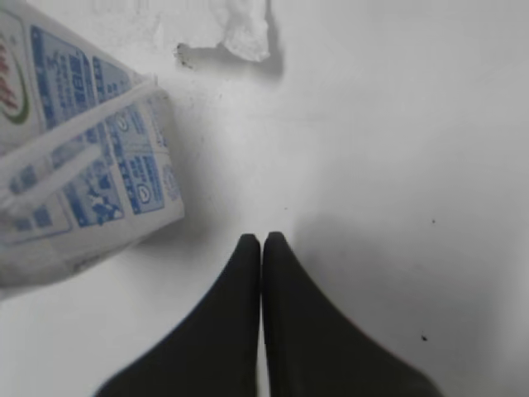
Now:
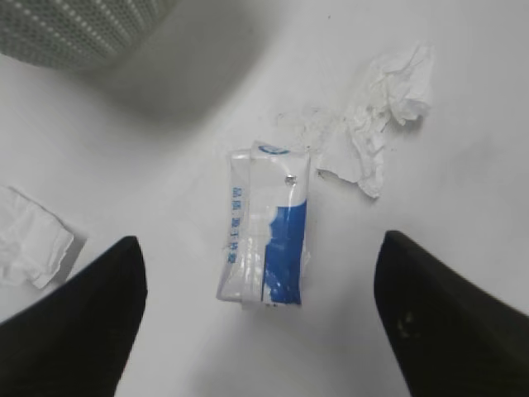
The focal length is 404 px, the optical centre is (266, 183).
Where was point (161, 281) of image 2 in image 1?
[13, 299]
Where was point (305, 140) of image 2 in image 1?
[145, 19]
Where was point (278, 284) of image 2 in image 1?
out of view
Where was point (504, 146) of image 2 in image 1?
out of view
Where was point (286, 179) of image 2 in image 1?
out of view
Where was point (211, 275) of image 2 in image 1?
hidden
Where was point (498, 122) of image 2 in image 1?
out of view
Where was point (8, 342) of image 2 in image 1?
on the gripper
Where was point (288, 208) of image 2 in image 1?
out of view
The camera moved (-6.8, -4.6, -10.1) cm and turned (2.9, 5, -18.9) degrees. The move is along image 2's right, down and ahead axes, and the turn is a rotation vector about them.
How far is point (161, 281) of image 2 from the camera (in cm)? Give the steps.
Match in image 1: (13, 299)
Lens distortion: small
With the camera's turn undone = (13, 299) rotated by (-2.9, -5, 18.9) degrees = (-72, 228)
Disparity in x = -72 - 161 = -233 px
Pixels from centre = -72 - 266 = -338 px
Depth = (focal length · move right - pixels from centre · move ahead) / disparity = (404 · (-6.8) - (-338) · (-10.1)) / (-233) = (-2747.2 - 3413.8) / (-233) = -6161 / (-233) = 26.4 cm
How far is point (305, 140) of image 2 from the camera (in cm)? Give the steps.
Match in image 1: (145, 19)
Lens distortion: small
With the camera's turn undone = (145, 19) rotated by (-2.9, -5, 18.9) degrees = (167, 3)
Disparity in x = 167 - 305 = -138 px
Pixels from centre = 167 - 266 = -99 px
Depth = (focal length · move right - pixels from centre · move ahead) / disparity = (404 · (-6.8) - (-99) · (-10.1)) / (-138) = (-2747.2 - 999.9) / (-138) = -3747.1 / (-138) = 27.2 cm
